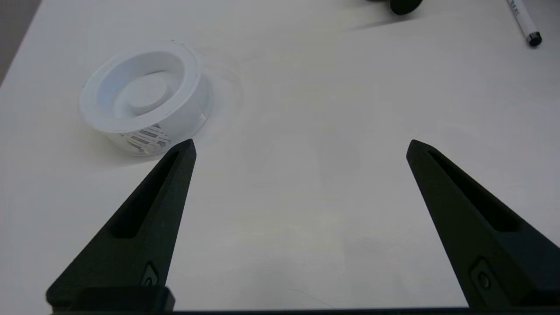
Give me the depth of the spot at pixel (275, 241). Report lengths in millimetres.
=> Depth: 187 millimetres.
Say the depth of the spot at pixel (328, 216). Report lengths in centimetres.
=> Approximately 19.1 centimetres.
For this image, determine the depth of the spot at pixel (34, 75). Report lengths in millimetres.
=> Approximately 302 millimetres.
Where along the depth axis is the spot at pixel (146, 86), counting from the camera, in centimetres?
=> Its depth is about 24.6 centimetres.
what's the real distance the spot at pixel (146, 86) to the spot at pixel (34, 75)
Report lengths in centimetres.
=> Around 16.3 centimetres, point to point.
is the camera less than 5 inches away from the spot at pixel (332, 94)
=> no
